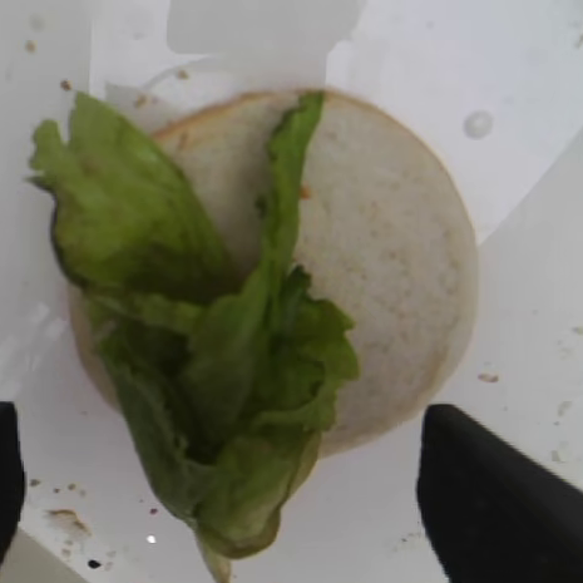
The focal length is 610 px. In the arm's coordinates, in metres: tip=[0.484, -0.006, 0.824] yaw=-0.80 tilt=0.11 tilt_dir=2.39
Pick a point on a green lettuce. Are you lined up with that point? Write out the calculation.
Green lettuce: pixel (194, 340)
Going straight down, the gripper lands at: (223, 434)
Error right in the image ~ -0.006 m
Error up in the image ~ 0.021 m
Image right, in the arm's axes = (cos(yaw), sin(yaw)) = (cos(-0.80), sin(-0.80)) = (0.697, -0.717)
Image up, in the arm's axes = (-sin(yaw), cos(yaw)) = (0.717, 0.697)
Move = error right * image right + error up * image up = -0.006 * (0.697, -0.717) + 0.021 * (0.717, 0.697) = (0.011, 0.019) m
New position = tip + move = (0.484, -0.006) + (0.011, 0.019) = (0.495, 0.013) m
Distance to move = sqrt(0.011**2 + 0.019**2) = 0.022 m
Lined up (within 0.02 m)? 0.022 >= 0.02, so no
